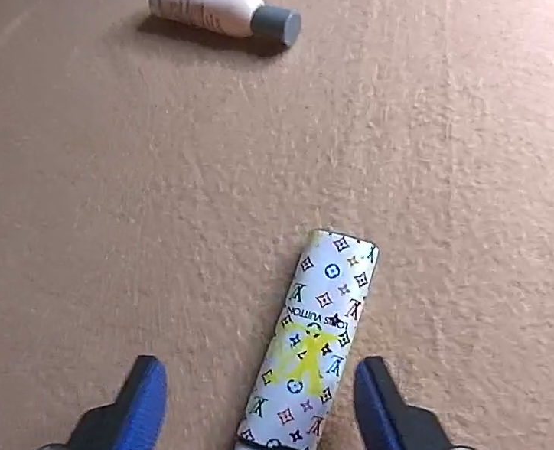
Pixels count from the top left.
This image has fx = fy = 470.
The photo places the surface at [195, 375] at a depth of 15 centimeters.
The photo places the surface at [71, 237] at a depth of 17 centimeters.
The photo places the surface at [550, 445] at a depth of 12 centimeters.
The photo places the surface at [2, 367] at a depth of 16 centimeters.
The photo places the surface at [471, 407] at a depth of 13 centimeters.
The photo places the surface at [347, 262] at a depth of 14 centimeters.
